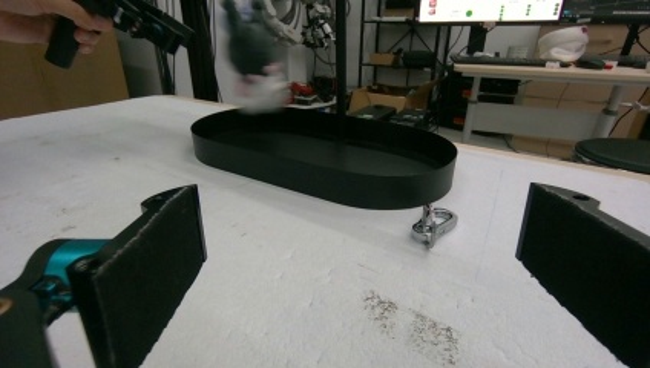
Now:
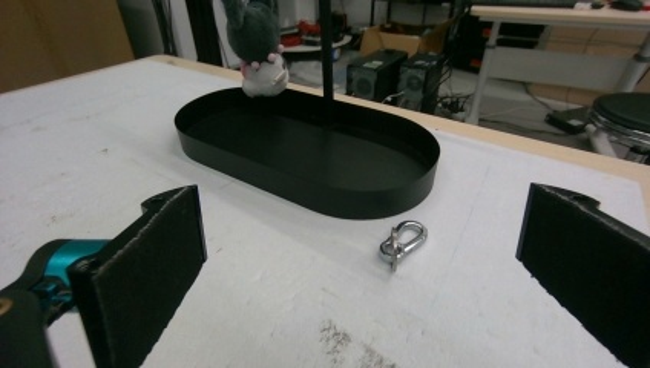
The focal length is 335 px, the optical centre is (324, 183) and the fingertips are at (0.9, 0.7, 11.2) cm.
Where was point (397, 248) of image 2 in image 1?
[432, 226]
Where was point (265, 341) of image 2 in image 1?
[305, 310]
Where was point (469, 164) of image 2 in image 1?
[483, 168]
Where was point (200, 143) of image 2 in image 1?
[217, 145]
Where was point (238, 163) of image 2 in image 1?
[257, 161]
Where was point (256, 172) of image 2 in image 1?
[275, 170]
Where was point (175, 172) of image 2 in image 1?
[191, 174]
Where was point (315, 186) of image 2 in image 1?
[339, 175]
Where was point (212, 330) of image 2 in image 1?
[244, 301]
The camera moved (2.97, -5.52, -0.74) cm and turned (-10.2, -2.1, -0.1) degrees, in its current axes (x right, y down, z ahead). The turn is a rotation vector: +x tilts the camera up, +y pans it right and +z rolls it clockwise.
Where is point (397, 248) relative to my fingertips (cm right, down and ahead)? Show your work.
Same point in image 1: (432, 226)
Lens distortion: small
Without the rotation = (432, 226) rotated by (10.2, 2.1, 0.1) degrees = (445, 166)
Shift in y = 166 - 248 = -82 px
Pixels from centre = 166 - 183 = -17 px
Depth = (focal length * move down - pixels from centre * move ahead) / shift = (335 * (-5.52) - (-17) * (-0.74)) / (-82) = (-1849.2 - 12.58) / (-82) = -1861.78 / (-82) = 22.7 cm
Right of the camera = (x - centre x) * depth / focal length = (397 - 324) * 22.7 / 335 = 4.9 cm
Down from the camera = (y - centre y) * depth / focal length = (248 - 183) * 22.7 / 335 = 4.4 cm
From the fingertips = (right, down, depth) - fingertips = (4.9, 4.4, 22.7) - (0.9, 0.7, 11.2) = (4.0, 3.7, 11.5) cm
Between the fingers? no
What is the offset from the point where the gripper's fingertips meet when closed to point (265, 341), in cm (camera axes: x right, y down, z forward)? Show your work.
Same point in image 1: (305, 310)
Lens distortion: small
Without the rotation = (305, 310) rotated by (10.2, 2.1, 0.1) degrees = (318, 245)
Shift in y = 245 - 341 = -96 px
Pixels from centre = 245 - 183 = 62 px
Depth = (focal length * move down - pixels from centre * move ahead) / shift = (335 * (-5.52) - 62 * (-0.74)) / (-96) = (-1849.2 - (-45.88)) / (-96) = -1803.32 / (-96) = 18.8 cm
Right of the camera = (x - centre x) * depth / focal length = (265 - 324) * 18.8 / 335 = -3.3 cm
Down from the camera = (y - centre y) * depth / focal length = (341 - 183) * 18.8 / 335 = 8.9 cm
From the fingertips = (right, down, depth) - fingertips = (-3.3, 8.9, 18.8) - (0.9, 0.7, 11.2) = (-4.2, 8.2, 7.6) cm
Between the fingers? no
